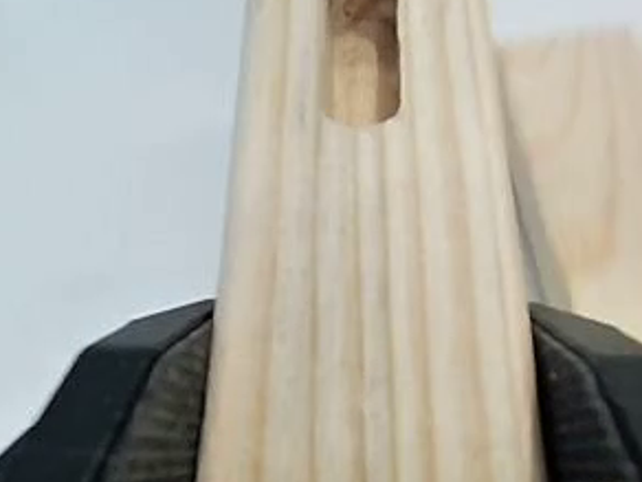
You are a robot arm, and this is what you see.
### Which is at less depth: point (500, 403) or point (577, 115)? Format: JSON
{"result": "point (500, 403)"}

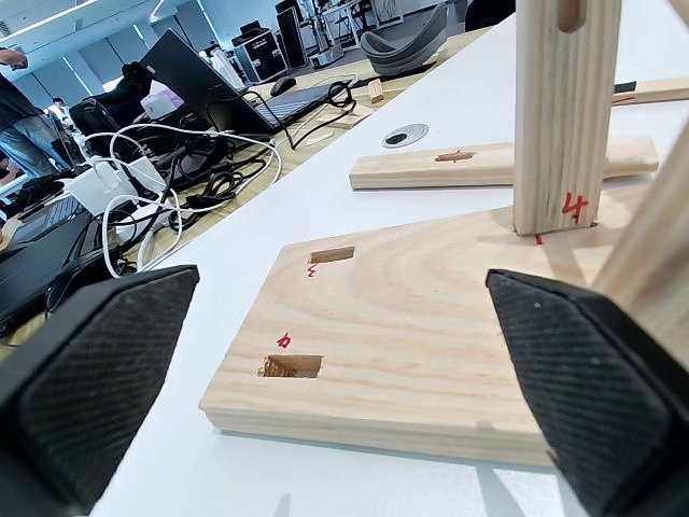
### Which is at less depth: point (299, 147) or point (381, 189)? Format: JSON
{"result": "point (381, 189)"}

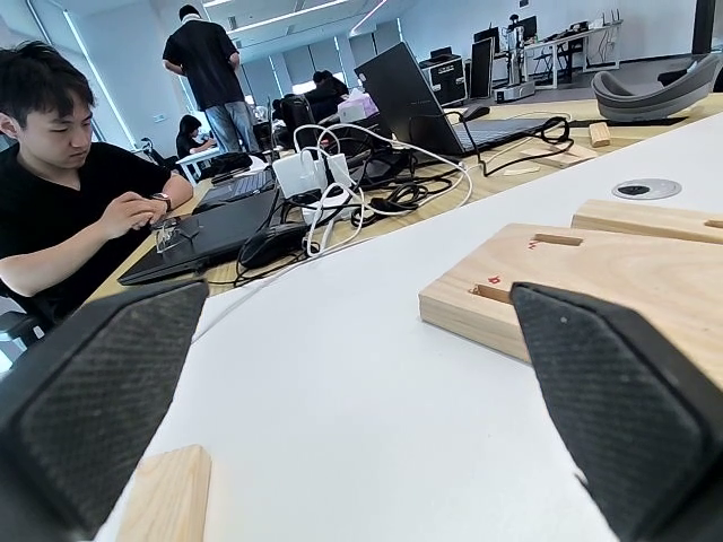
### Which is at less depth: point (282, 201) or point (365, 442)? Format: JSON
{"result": "point (365, 442)"}

